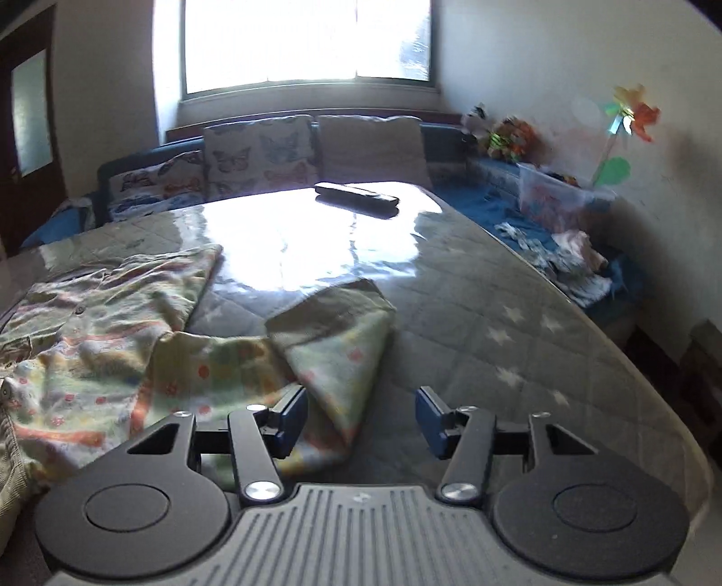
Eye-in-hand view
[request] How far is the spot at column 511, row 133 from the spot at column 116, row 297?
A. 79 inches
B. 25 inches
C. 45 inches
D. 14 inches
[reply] A
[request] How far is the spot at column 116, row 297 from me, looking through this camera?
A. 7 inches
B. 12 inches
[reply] B
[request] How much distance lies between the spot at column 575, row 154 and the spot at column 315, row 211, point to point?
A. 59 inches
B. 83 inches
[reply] A
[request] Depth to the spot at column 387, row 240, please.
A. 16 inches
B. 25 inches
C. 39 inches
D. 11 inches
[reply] A
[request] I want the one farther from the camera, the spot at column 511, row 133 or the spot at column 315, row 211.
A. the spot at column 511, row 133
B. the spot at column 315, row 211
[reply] A
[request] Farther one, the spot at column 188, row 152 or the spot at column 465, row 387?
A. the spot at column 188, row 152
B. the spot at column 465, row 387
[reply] A
